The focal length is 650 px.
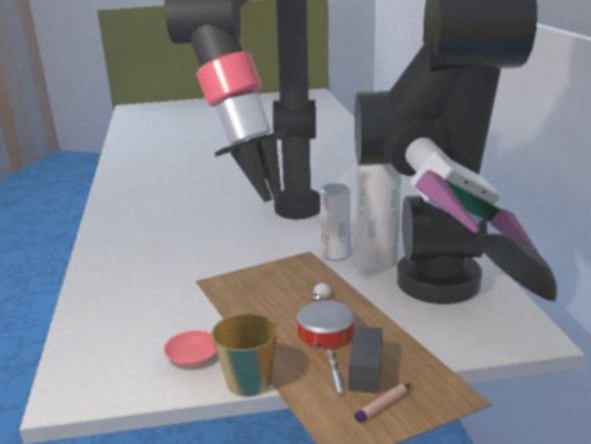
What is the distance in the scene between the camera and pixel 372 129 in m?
0.901

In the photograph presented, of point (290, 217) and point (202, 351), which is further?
point (290, 217)

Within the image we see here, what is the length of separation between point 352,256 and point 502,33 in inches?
20.60

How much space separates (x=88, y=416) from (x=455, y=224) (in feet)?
1.952

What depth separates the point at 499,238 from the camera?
69.8 centimetres

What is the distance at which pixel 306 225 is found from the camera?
52.61 inches

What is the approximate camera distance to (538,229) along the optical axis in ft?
4.521

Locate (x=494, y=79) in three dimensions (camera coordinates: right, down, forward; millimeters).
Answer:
(255, -183, 852)

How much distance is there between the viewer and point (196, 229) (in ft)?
4.385

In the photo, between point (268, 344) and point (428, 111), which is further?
point (428, 111)

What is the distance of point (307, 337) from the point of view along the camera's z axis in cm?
93.8

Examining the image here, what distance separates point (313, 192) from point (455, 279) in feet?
1.465

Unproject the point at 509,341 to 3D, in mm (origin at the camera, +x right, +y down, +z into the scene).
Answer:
(310, 174, 946)

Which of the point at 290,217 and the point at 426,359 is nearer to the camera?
the point at 426,359

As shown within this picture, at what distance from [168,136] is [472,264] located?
1144 millimetres

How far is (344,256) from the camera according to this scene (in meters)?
1.188

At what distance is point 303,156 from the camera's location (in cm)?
132.9
